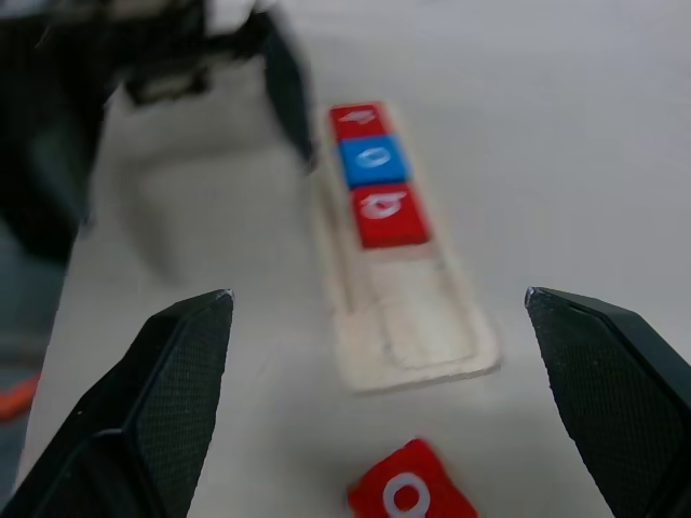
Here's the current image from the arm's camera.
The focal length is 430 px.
the spot at pixel x=311, y=413 distance from lens:
15cm
the spot at pixel x=202, y=247 camera range:
19cm
closer: the spot at pixel x=496, y=386 or the spot at pixel x=170, y=222:
the spot at pixel x=496, y=386
the spot at pixel x=600, y=363 camera depth:
7cm
closest to lens, the spot at pixel x=270, y=472 or the spot at pixel x=152, y=60:
the spot at pixel x=270, y=472
straight-line distance the spot at pixel x=600, y=363 to the spot at pixel x=270, y=472:
10cm
